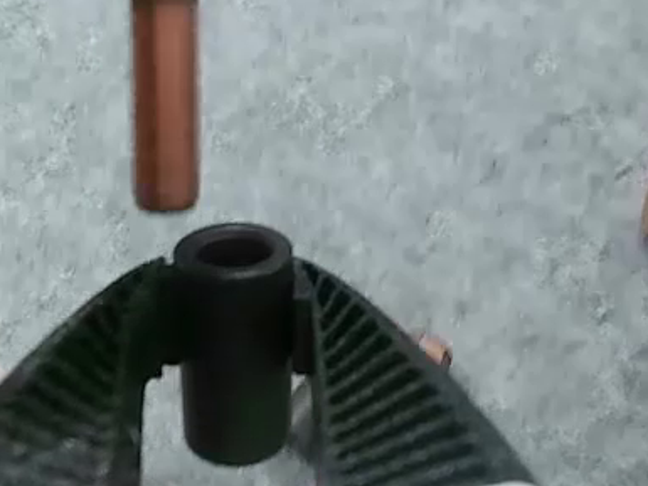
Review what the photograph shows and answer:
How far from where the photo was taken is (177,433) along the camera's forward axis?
9.66 inches

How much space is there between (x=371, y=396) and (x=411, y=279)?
162 millimetres

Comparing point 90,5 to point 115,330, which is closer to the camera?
point 115,330

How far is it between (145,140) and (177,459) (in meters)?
0.156

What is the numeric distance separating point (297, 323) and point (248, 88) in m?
0.226

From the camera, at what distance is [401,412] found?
3.93 inches

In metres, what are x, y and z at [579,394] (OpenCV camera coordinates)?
(0.074, 0.043, 0.232)

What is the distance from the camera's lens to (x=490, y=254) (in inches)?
10.36

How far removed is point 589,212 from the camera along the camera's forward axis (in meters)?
0.266

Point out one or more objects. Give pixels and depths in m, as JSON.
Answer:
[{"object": "black sleeve", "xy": [234, 345], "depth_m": 0.125}, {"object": "bolt", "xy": [164, 64], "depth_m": 0.103}]

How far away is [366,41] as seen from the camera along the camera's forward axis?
341mm

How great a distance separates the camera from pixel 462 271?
0.858 ft

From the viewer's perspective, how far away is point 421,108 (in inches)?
12.12

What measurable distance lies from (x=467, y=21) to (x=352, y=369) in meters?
0.263

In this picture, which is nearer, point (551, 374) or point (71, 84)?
point (551, 374)

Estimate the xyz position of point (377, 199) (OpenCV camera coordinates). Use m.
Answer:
(0.020, -0.016, 0.285)

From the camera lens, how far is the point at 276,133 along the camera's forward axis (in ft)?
1.031

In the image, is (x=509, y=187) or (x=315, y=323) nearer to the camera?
(x=315, y=323)
